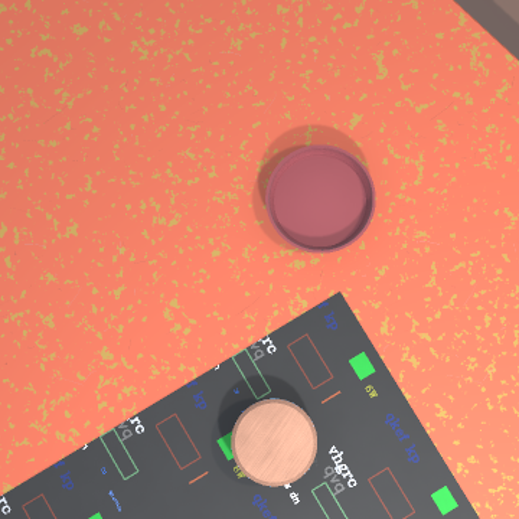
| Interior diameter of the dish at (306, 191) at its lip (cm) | 10.7 |
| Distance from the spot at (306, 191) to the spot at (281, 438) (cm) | 25.6 |
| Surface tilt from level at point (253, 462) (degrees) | 0 |
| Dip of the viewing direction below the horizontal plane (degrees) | 83 |
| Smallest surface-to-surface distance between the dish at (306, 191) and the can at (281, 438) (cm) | 15.1 |
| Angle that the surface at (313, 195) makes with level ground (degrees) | 0 |
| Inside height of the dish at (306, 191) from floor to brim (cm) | 1.6 |
